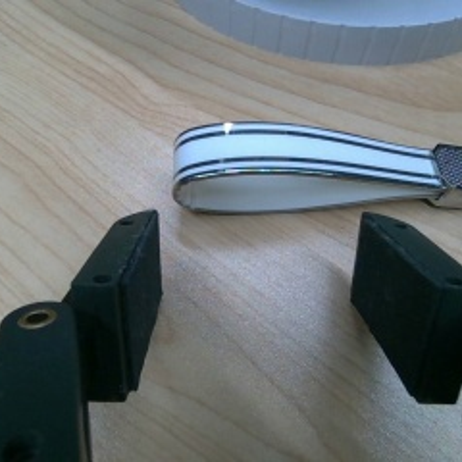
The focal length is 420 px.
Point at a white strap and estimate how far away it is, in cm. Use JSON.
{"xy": [251, 166], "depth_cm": 10.3}
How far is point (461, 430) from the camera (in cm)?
9.3
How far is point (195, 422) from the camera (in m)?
0.093
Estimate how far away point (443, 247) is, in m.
0.115
